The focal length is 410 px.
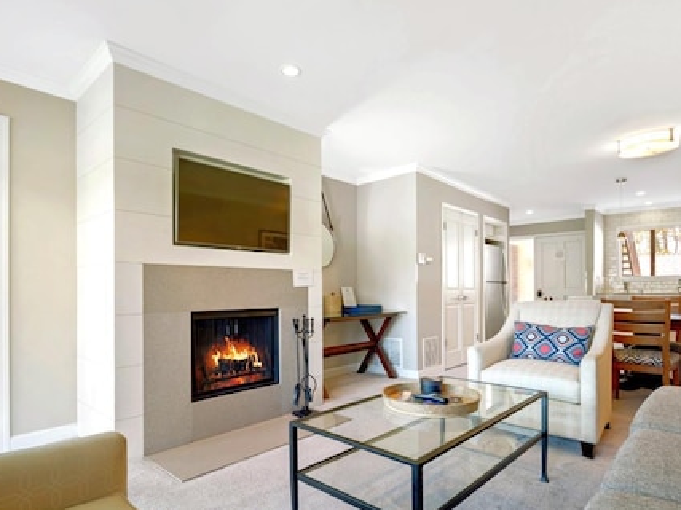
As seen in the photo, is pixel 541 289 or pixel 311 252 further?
pixel 541 289

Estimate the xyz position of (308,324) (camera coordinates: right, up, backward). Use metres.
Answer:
(-0.27, -0.59, -3.37)

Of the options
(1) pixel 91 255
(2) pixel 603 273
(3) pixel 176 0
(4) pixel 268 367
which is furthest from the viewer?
(2) pixel 603 273

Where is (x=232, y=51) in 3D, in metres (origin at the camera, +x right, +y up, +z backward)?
(-0.65, 1.20, -2.54)

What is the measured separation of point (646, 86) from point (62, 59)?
3874 mm

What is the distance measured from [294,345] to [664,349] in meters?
2.81

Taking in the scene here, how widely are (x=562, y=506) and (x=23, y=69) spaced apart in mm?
3888

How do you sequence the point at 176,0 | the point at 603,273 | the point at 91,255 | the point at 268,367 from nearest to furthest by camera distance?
1. the point at 176,0
2. the point at 91,255
3. the point at 268,367
4. the point at 603,273

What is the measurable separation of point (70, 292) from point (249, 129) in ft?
5.60

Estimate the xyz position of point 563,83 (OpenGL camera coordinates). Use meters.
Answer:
(1.55, 1.17, -2.97)

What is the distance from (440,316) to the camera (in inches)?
199

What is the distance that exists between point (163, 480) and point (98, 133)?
2122mm

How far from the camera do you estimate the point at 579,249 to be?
7597mm

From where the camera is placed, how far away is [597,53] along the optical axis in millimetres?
2606

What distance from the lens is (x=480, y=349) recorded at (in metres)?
2.77

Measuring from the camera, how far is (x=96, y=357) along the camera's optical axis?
8.08 feet

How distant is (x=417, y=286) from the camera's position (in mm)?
4670

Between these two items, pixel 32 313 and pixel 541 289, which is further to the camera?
pixel 541 289

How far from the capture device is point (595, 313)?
291 centimetres

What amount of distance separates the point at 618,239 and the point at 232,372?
23.9 feet

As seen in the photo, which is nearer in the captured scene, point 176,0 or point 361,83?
point 176,0

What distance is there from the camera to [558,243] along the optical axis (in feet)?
25.9

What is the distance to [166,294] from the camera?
2582 millimetres
